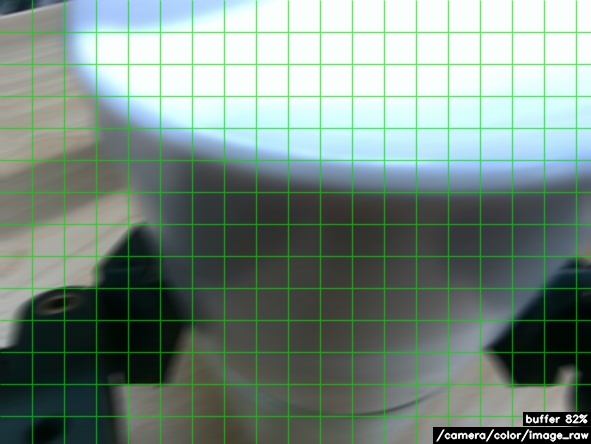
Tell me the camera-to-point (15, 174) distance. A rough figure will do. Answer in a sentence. The camera sees point (15, 174) at a depth of 204 millimeters.
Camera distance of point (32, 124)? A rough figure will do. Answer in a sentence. The distance between the lens and point (32, 124) is 227 millimeters.
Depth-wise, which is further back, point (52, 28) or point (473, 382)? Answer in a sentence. In terms of distance to the camera, between point (52, 28) and point (473, 382) the larger belongs to point (52, 28).
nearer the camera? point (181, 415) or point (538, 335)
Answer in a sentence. In the depth comparison of point (181, 415) and point (538, 335), the closer one is point (538, 335).
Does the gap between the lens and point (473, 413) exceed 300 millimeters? no
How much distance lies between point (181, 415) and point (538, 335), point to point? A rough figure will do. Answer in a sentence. In the real scene, point (181, 415) and point (538, 335) are separated by 113 millimeters, point to point.
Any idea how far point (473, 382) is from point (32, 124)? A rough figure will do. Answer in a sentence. The Euclidean distance from point (473, 382) to point (32, 124) measures 258 millimeters.
